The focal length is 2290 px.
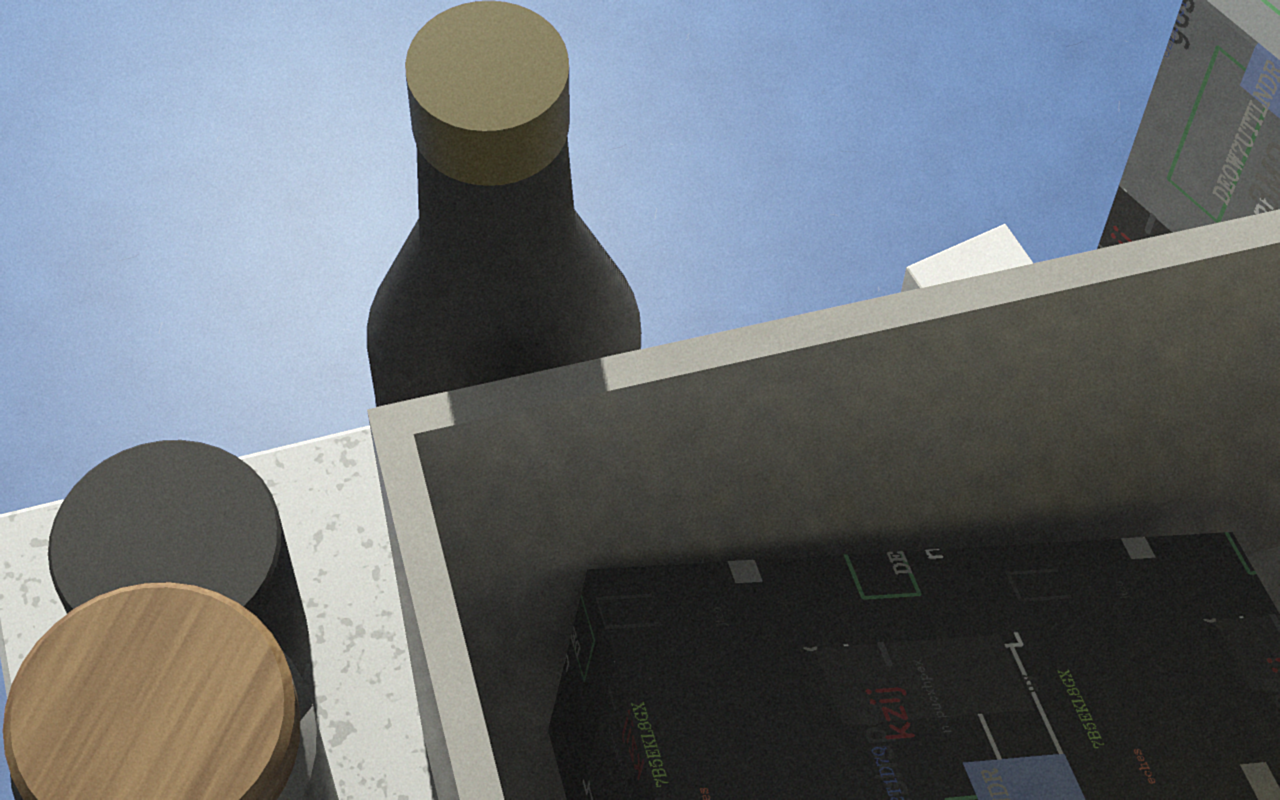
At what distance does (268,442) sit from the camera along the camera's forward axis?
1.57 meters

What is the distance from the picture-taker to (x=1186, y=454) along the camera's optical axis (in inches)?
21.95

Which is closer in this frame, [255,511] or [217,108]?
[255,511]

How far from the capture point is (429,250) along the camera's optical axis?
457mm

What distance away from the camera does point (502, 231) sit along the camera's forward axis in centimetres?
44.0

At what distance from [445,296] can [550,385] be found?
28mm

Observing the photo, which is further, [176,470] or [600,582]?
[176,470]

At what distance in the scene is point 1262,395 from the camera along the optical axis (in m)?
0.54

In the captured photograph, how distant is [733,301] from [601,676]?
3.720 feet

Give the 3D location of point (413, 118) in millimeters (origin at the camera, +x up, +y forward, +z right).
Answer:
(52, 423, -42)

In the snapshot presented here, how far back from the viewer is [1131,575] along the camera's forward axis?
549mm

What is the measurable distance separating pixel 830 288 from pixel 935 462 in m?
1.12

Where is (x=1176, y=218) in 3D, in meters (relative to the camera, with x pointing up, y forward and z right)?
(0.045, 0.563, 0.132)

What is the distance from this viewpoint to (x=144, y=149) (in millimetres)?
1690

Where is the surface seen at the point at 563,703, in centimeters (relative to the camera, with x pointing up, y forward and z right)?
(-7.2, 54.1, -1.8)

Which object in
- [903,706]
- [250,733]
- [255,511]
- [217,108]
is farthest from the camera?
[217,108]

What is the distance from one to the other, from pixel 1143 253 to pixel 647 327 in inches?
45.34

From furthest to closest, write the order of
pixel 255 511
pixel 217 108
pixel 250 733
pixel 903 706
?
pixel 217 108, pixel 255 511, pixel 903 706, pixel 250 733

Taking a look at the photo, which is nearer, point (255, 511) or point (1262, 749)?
point (1262, 749)

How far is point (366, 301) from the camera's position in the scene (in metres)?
1.63

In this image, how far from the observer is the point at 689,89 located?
5.665 ft

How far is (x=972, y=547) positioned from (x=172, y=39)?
130.8 centimetres

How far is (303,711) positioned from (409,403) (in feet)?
0.26
